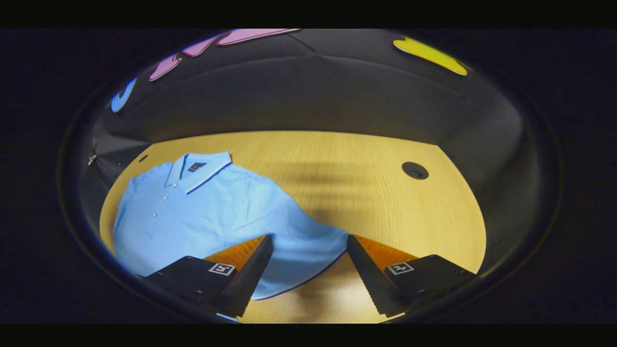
depth of the wooden table at pixel (367, 193)
I need it in millimeters. No need to be exact. Tell me briefly.
=> Maybe 213 millimetres.
depth of the spot at pixel (185, 186)
I need it in millimeters. No need to be exact. Tell me briefly.
=> Maybe 214 millimetres.
depth of the light blue polo shirt at pixel (203, 207)
I need it in millimeters. No need to be exact. Tell me briefly.
=> Maybe 184 millimetres.
depth of the spot at pixel (218, 242)
I need it in millimeters. No need to be exact. Tell me briefly.
=> Maybe 150 millimetres.
